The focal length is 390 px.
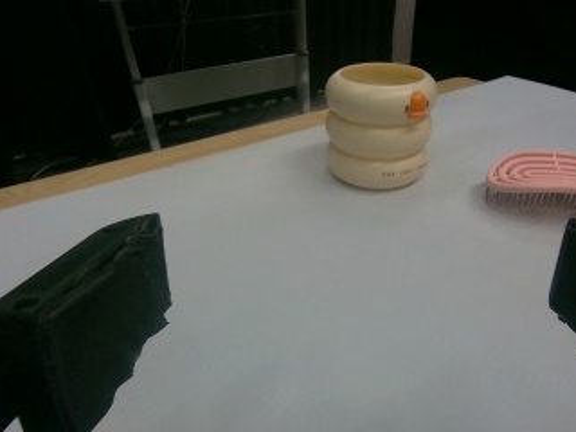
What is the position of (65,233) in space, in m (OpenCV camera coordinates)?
(-0.189, 0.015, 0.349)

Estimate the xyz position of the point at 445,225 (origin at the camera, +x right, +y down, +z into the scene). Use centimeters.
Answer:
(13.3, 0.8, 32.0)

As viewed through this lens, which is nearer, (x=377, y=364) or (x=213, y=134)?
(x=377, y=364)

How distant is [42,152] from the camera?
69.60 inches

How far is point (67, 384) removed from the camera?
63mm

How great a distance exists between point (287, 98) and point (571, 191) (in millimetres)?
2157

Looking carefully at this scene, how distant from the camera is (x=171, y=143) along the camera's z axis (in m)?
1.990

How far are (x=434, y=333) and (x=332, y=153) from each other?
0.206m

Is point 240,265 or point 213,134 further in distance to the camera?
point 213,134

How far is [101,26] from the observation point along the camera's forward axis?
1686 mm

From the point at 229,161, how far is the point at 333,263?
0.209m

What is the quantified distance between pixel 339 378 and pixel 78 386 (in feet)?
0.567

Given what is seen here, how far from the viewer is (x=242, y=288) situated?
0.913 ft

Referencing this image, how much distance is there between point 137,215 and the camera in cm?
36.7

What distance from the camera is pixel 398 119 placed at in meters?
0.326

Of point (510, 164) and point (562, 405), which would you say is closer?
point (562, 405)

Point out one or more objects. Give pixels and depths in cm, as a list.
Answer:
- cup [378, 125]: 33.3 cm

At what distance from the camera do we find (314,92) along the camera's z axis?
2.354m
